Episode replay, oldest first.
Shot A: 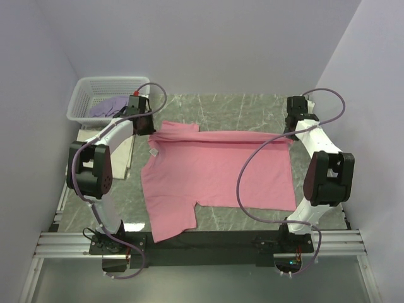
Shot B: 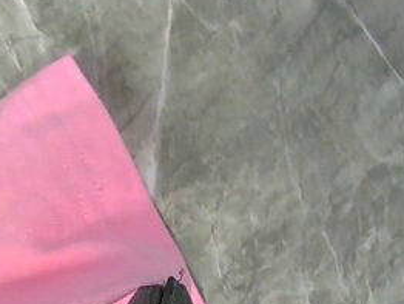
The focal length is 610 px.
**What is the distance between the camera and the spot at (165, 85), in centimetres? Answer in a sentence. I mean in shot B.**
I'd say 24.1 centimetres.

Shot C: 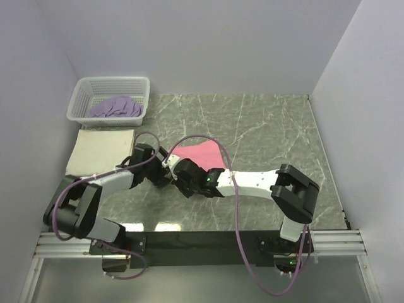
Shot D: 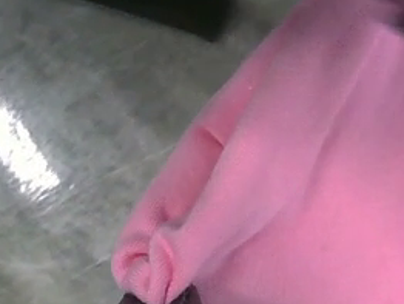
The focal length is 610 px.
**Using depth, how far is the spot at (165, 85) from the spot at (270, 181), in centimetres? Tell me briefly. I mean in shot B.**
Just about 5.8 centimetres.

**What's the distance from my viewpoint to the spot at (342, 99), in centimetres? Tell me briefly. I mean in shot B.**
25.5 centimetres, roughly.

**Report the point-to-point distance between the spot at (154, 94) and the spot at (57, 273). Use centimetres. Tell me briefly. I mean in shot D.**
~6.6 centimetres

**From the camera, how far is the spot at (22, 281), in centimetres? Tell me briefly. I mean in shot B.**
Somewhere near 23.2 centimetres.

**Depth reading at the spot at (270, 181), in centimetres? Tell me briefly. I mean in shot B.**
Somewhere near 25.2 centimetres.

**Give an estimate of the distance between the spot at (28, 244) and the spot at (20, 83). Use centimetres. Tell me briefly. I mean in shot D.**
Around 5.1 centimetres, point to point.

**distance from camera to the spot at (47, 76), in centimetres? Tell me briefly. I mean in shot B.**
Depth: 23.0 centimetres.

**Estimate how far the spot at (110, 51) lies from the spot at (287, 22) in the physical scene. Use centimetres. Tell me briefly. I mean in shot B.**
approx 7.1 centimetres

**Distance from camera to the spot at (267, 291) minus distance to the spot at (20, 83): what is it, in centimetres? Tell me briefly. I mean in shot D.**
Something like -3.1 centimetres.

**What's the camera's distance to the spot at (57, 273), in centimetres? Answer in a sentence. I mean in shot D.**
It's about 19.4 centimetres away.

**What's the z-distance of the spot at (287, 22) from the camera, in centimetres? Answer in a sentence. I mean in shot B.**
The depth is 24.8 centimetres.

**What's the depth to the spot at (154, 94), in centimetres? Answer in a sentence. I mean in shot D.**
I'd say 19.3 centimetres.

